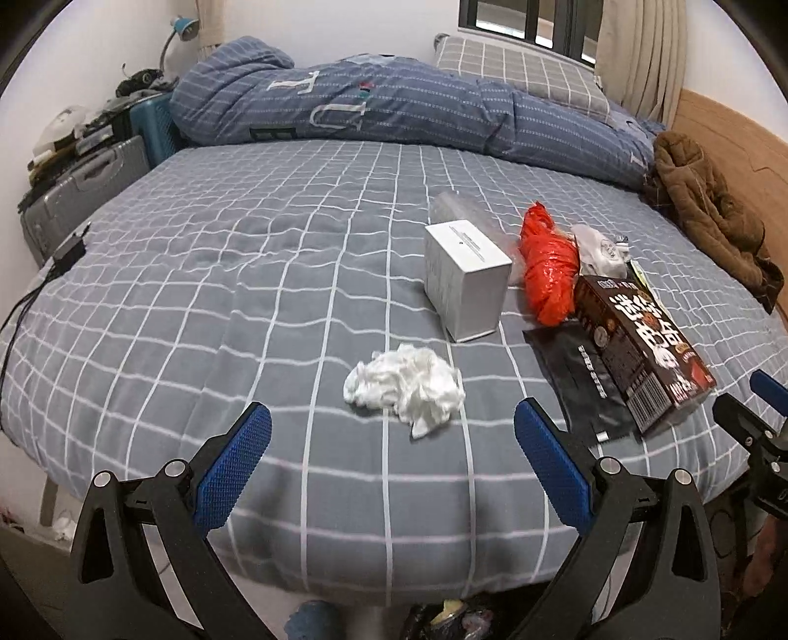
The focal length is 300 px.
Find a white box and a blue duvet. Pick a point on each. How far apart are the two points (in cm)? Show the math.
White box: pixel (466, 272), depth ≈ 19.0 cm
Blue duvet: pixel (247, 94), depth ≈ 63.8 cm
Difference across the image ≈ 81.1 cm
Depth difference = 63.8 - 19.0 = 44.8 cm
Straight-line distance = sqrt(difference across the image^2 + depth difference^2) = sqrt(81.1^2 + 44.8^2) = 92.7 cm
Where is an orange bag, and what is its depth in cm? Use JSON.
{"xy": [551, 256], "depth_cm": 23.6}
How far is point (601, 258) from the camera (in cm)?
28.8
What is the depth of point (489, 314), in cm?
22.4
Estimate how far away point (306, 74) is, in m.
0.610
